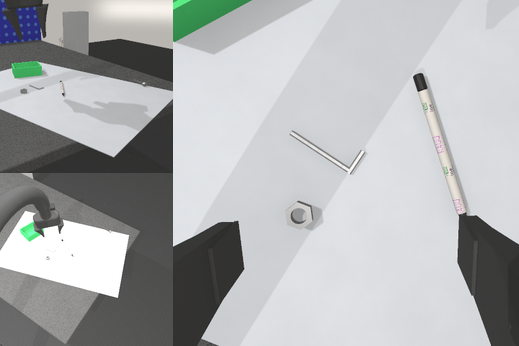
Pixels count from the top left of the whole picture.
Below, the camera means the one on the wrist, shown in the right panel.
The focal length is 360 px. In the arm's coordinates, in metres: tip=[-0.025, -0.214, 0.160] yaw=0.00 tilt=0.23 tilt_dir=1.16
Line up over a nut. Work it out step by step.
Nut: pixel (295, 222)
Where the gripper would land: (347, 190)
Gap right in the picture: about -0.041 m
Gap up in the picture: about -0.023 m
Picture right, in the arm's axes = (cos(yaw), sin(yaw)) = (cos(0.00), sin(0.00)) = (1.000, 0.000)
Picture up, in the arm's axes = (-sin(yaw), cos(yaw)) = (0.000, 1.000)
Move = gap right * picture right + gap up * picture up = -0.041 * (1.000, 0.000) + (-0.023) * (0.000, 1.000) = (-0.041, -0.023) m
New position = tip + move = (-0.025, -0.214) + (-0.041, -0.023) = (-0.066, -0.237) m
Distance to move = sqrt((-0.041)^2 + (-0.023)^2) = 0.047 m
Lined up to begin with (within 0.02 m)? 0.047 >= 0.02, so no
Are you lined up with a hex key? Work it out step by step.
Hex key: pixel (328, 156)
Where the gripper would land: (347, 190)
Gap right in the picture: about -0.014 m
Gap up in the picture: about 0.029 m
Picture right, in the arm's axes = (cos(yaw), sin(yaw)) = (cos(0.00), sin(0.00)) = (1.000, 0.000)
Picture up, in the arm's axes = (-sin(yaw), cos(yaw)) = (0.000, 1.000)
Move = gap right * picture right + gap up * picture up = -0.014 * (1.000, 0.000) + 0.029 * (0.000, 1.000) = (-0.014, 0.029) m
New position = tip + move = (-0.025, -0.214) + (-0.014, 0.029) = (-0.039, -0.185) m
Distance to move = sqrt((-0.014)^2 + 0.029^2) = 0.032 m
Lined up (within 0.02 m)? 0.032 >= 0.02, so no
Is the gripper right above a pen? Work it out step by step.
Pen: pixel (440, 144)
Where the gripper would land: (347, 190)
Gap right in the picture: about 0.076 m
Gap up in the picture: about 0.037 m
Picture right, in the arm's axes = (cos(yaw), sin(yaw)) = (cos(0.00), sin(0.00)) = (1.000, 0.000)
Picture up, in the arm's axes = (-sin(yaw), cos(yaw)) = (0.000, 1.000)
Move = gap right * picture right + gap up * picture up = 0.076 * (1.000, 0.000) + 0.037 * (0.000, 1.000) = (0.076, 0.037) m
New position = tip + move = (-0.025, -0.214) + (0.076, 0.037) = (0.051, -0.177) m
Distance to move = sqrt(0.076^2 + 0.037^2) = 0.085 m
Lined up (within 0.02 m)? 0.085 >= 0.02, so no
